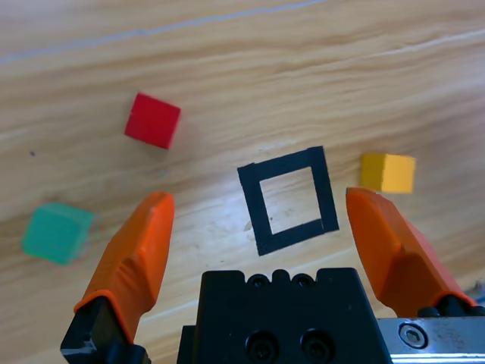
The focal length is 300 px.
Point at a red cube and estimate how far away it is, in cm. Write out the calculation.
Location: (152, 120)
Endpoints: (130, 113), (176, 129)
Span in pixels = √((176 - 130)² + (129 - 113)²) = 49 px
Real span ≈ 4.1 cm
Depth = focal length · real span / span in pixels = 300 · 4.1 / 49 = 25.1 cm
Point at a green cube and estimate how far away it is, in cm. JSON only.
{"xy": [57, 233], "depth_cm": 25.6}
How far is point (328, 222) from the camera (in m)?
0.351
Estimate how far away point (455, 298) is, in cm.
8.1
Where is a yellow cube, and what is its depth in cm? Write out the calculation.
Location: (387, 172)
Endpoints: (385, 191), (388, 154)
Span in pixels = √((388 - 385)² + (191 - 154)²) = 37 px
Real span ≈ 4.0 cm
Depth = focal length · real span / span in pixels = 300 · 4.0 / 37 = 32.4 cm
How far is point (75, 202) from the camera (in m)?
0.294
